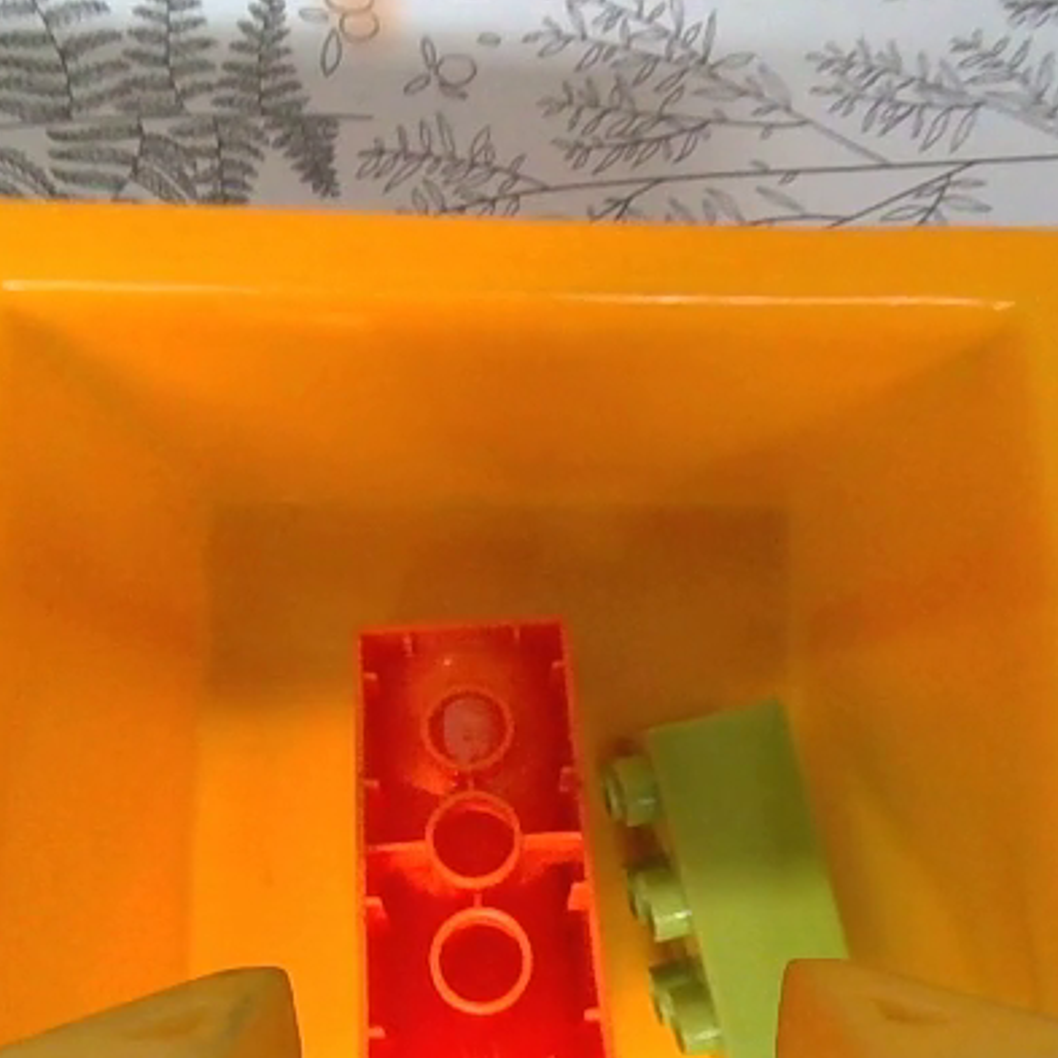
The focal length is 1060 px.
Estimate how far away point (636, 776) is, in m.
0.144
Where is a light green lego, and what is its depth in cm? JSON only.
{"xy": [738, 884], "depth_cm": 13.8}
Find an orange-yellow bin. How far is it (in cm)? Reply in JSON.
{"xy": [200, 445], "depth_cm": 14.3}
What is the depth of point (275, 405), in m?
0.129
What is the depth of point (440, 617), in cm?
17.2
